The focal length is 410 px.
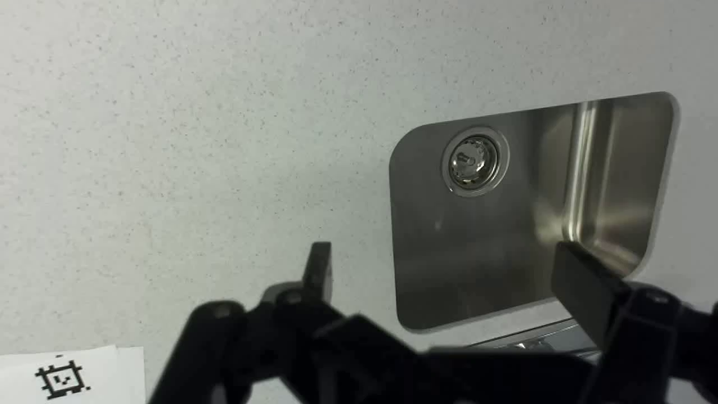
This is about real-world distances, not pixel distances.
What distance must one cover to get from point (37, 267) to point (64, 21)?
0.219 metres

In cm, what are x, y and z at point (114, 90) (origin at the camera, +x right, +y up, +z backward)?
(-20.6, 9.4, -34.5)

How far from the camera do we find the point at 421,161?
0.623m

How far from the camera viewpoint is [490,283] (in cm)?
67.0

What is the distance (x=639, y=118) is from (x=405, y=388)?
66.6cm

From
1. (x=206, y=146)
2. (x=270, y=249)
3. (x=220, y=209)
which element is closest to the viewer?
(x=206, y=146)

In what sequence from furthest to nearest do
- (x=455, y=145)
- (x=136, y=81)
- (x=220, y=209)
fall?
(x=455, y=145)
(x=220, y=209)
(x=136, y=81)

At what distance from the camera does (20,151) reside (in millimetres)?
343

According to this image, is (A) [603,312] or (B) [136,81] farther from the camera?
(B) [136,81]

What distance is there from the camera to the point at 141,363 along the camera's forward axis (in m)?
0.441

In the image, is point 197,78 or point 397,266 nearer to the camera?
point 197,78

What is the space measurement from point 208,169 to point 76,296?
0.179 meters

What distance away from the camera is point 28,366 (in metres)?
0.410

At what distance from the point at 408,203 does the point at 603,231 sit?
0.335 m

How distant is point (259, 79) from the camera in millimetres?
371

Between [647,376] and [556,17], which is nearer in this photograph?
[647,376]

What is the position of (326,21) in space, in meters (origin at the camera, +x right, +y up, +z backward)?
(-0.030, 0.163, -0.368)

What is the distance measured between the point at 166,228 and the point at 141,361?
159 millimetres

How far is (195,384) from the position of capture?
8.4cm

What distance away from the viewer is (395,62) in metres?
0.398

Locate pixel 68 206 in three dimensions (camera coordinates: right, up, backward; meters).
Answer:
(-0.261, -0.004, -0.368)

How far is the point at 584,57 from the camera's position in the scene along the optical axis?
0.452 metres

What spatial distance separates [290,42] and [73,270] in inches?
11.57
